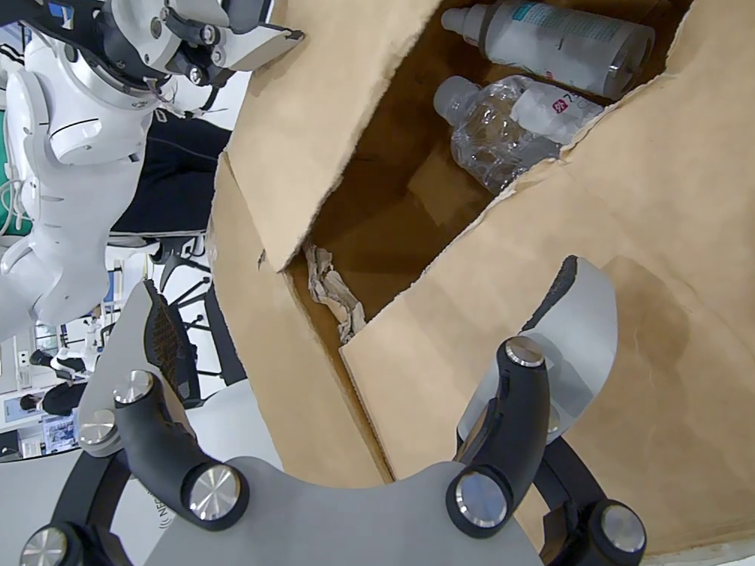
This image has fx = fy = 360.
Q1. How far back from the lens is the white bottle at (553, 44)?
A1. 202 millimetres.

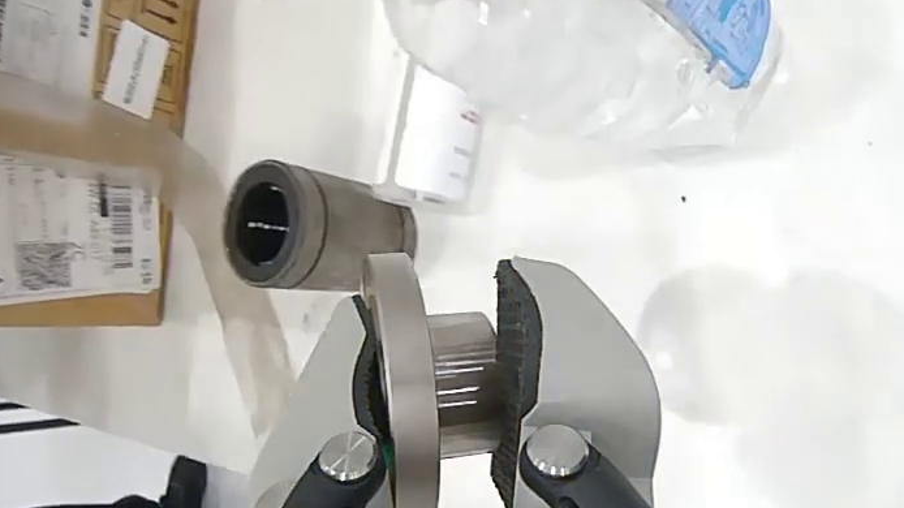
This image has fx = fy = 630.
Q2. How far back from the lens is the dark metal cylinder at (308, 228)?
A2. 241 millimetres.

